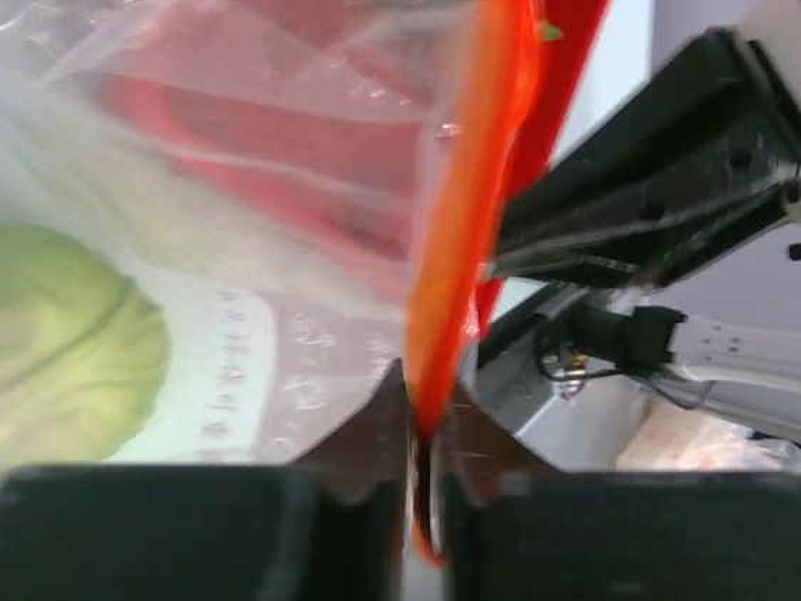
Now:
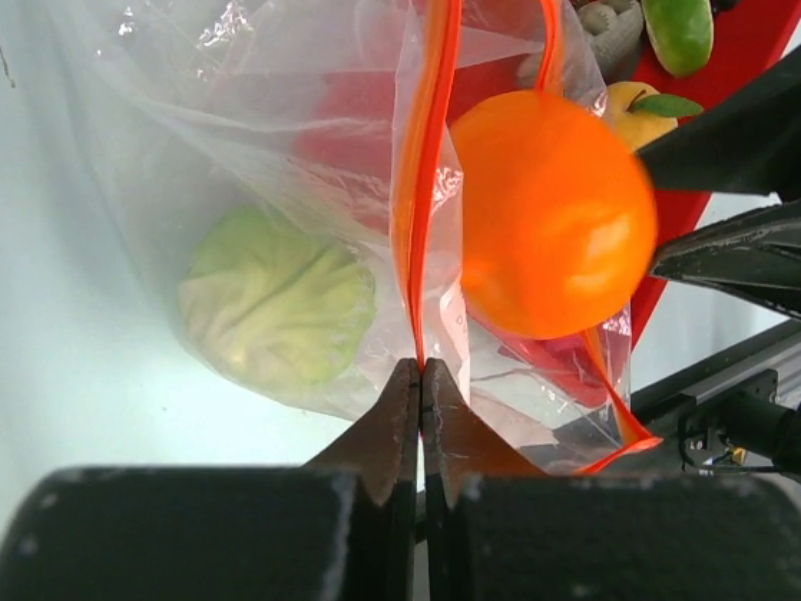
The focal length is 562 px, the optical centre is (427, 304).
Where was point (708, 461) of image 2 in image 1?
[561, 371]
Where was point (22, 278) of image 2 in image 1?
out of view
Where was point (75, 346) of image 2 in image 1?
out of view
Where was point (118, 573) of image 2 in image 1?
on the gripper
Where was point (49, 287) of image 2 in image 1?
out of view
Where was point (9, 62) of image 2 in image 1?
out of view
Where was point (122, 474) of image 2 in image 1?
on the gripper
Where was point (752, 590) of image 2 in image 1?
on the gripper
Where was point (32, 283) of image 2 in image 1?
out of view
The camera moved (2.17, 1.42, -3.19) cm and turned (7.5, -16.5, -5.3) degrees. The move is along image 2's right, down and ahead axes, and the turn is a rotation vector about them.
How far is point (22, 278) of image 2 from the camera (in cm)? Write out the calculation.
Same point in image 1: out of view, so can't triangulate
Estimated depth ≈ 27.0 cm
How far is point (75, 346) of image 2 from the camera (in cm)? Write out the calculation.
Same point in image 1: out of view, so can't triangulate
Estimated depth ≈ 28.7 cm
